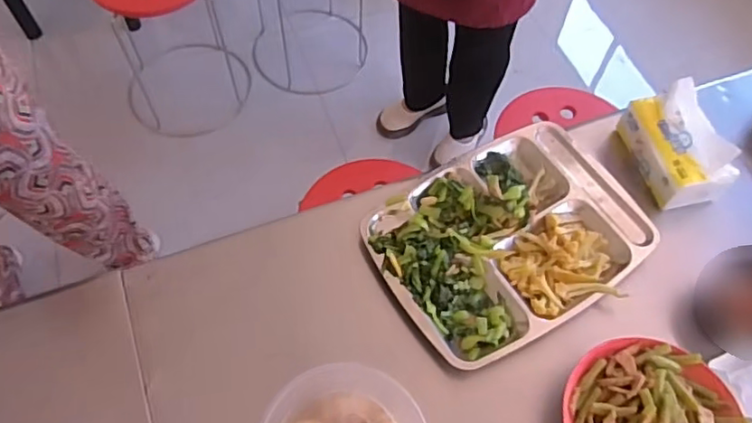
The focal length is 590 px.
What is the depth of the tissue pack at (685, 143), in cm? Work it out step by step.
Edge pixels: (652, 96), (712, 200)
Physical span ≈ 16.3 cm
Span in the image = √((712 − 652)² + (200 − 96)²) = 120 px
Distance = focal length × physical span ÷ span in the image = 590 × 16.3 ÷ 120 = 80.1 cm
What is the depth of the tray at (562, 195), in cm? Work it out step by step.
Edge pixels: (402, 308), (608, 172)
Physical span ≈ 31.8 cm
Span in the image = √((608 − 402)² + (308 − 172)²) = 247 px
Distance = focal length × physical span ÷ span in the image = 590 × 31.8 ÷ 247 = 76.0 cm
